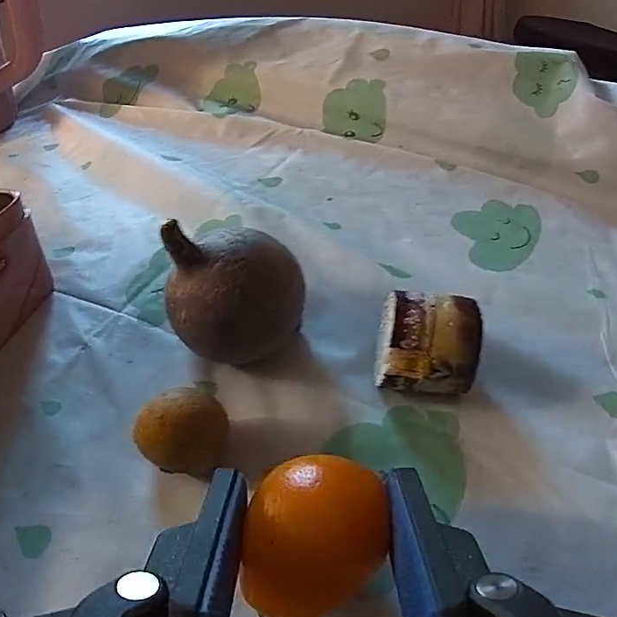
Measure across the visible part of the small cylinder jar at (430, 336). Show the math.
Real size ≈ 3.2 cm
Opposite edges: (424, 395), (435, 295)
Apparent size = √((435 - 424)² + (395 - 295)²) = 101 px
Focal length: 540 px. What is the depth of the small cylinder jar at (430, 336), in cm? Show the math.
Depth = focal length × real size / apparent size = 540 × 3.2 / 101 = 17.1 cm
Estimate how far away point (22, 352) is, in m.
0.195
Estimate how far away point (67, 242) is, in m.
0.252
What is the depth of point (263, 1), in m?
1.316
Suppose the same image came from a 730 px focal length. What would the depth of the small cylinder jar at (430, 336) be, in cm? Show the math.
Depth = focal length × real size / apparent size = 730 × 3.2 / 101 = 23.1 cm
